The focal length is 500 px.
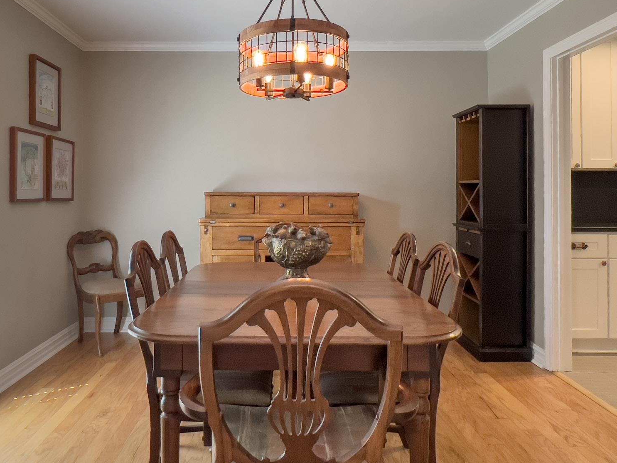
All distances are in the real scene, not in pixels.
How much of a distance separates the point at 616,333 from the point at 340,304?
341 cm

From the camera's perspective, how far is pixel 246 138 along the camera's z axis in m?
4.25

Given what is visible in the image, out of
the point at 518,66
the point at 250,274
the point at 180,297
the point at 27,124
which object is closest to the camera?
the point at 180,297

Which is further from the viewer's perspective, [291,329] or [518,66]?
[518,66]

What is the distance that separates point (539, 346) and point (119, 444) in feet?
9.13

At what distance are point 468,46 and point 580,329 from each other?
2.41 metres

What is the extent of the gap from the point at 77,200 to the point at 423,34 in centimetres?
317

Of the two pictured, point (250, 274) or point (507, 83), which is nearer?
point (250, 274)

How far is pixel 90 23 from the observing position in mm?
3622

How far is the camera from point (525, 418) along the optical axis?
109 inches

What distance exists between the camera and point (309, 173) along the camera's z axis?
430 centimetres

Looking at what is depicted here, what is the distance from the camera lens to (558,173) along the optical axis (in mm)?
3397

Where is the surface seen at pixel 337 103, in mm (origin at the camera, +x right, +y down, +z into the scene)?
(250, -1102, 4261)

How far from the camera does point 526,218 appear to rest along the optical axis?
3.64 metres

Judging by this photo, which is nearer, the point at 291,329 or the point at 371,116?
the point at 291,329

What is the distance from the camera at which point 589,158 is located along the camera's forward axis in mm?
3853

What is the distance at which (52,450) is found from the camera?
2262 millimetres

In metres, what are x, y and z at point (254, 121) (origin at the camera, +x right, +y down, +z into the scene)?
(-0.47, -0.95, 4.24)

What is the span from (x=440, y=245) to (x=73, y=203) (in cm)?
305

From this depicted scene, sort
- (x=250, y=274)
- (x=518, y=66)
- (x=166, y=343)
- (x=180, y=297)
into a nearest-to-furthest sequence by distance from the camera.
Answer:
(x=166, y=343)
(x=180, y=297)
(x=250, y=274)
(x=518, y=66)

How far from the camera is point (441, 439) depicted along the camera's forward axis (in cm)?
250

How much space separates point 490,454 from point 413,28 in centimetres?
301

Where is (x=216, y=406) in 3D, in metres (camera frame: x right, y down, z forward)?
(-0.22, 0.41, 1.20)
